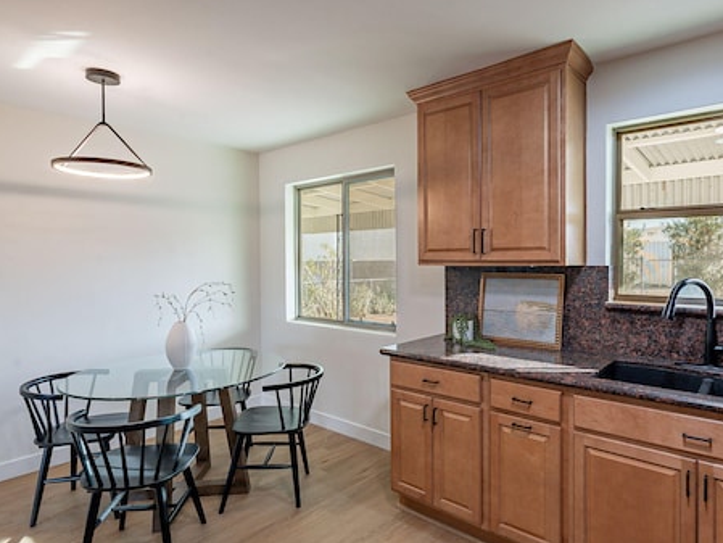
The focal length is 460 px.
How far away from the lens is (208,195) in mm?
4248

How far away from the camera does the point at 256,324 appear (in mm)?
4612

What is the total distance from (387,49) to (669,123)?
150 cm

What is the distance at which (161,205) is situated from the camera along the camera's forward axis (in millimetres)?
3970

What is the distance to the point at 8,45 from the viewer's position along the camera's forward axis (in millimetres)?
2370

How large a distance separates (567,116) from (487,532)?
212 cm

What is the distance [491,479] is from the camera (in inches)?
85.8

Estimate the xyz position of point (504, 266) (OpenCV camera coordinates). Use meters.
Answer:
(0.86, -0.03, 2.63)

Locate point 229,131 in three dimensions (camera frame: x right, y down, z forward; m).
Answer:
(-1.06, -1.15, 3.82)

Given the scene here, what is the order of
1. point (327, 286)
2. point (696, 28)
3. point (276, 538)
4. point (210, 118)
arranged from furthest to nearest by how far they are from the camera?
point (327, 286) → point (210, 118) → point (276, 538) → point (696, 28)

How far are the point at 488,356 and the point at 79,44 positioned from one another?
101 inches

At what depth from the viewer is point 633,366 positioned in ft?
6.93

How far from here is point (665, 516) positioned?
1.64 metres

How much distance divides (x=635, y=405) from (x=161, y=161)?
3814 mm

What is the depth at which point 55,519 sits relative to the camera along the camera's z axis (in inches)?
108

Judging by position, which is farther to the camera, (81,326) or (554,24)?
(81,326)

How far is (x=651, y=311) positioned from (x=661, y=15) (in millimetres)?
1371

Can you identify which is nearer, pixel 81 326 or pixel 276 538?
pixel 276 538

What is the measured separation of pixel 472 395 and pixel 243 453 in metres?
1.58

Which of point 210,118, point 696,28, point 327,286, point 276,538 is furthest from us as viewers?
point 327,286

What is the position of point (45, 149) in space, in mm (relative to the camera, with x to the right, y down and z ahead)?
(-2195, -865, 3419)

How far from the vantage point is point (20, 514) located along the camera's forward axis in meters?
2.82
